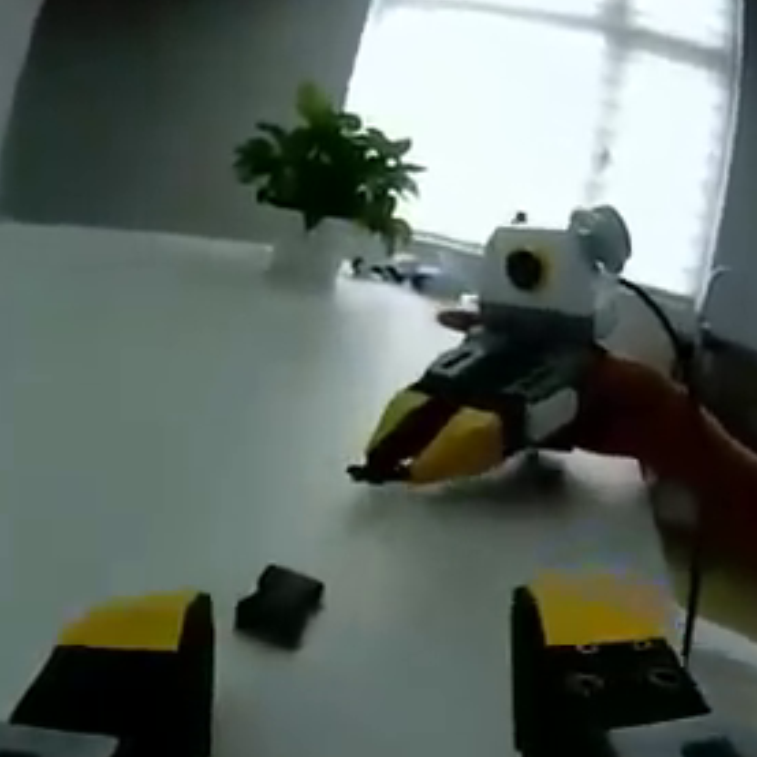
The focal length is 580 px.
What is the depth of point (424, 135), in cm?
236.4
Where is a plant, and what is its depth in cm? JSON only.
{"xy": [329, 165], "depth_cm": 103.6}
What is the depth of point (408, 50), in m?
2.374
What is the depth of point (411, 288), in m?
1.383
